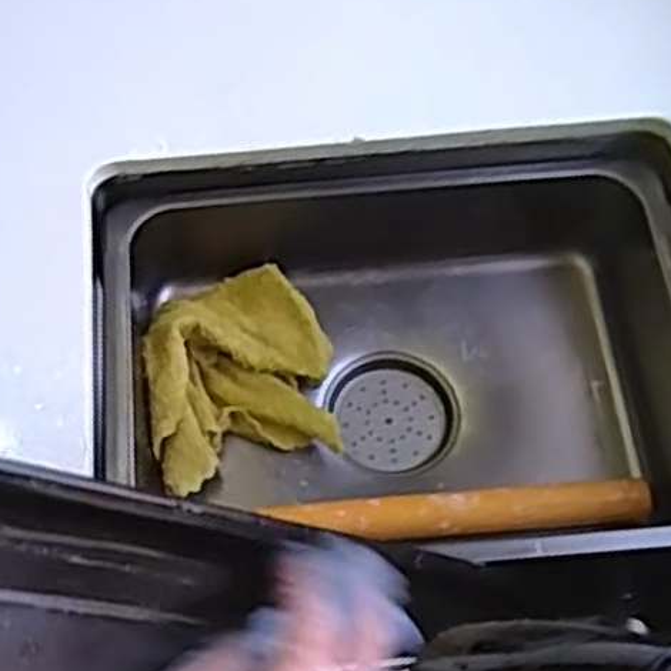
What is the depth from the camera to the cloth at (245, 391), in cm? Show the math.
Edges: (240, 273), (292, 453)
Actual size parallel to the image plane: about 12.0 cm
Apparent size = sqrt((292 - 240)^2 + (453 - 273)^2) = 187 px
Focal length: about 1030 px
Distance = focal length * actual size / apparent size = 1030 * 12.0 / 187 = 66.1 cm
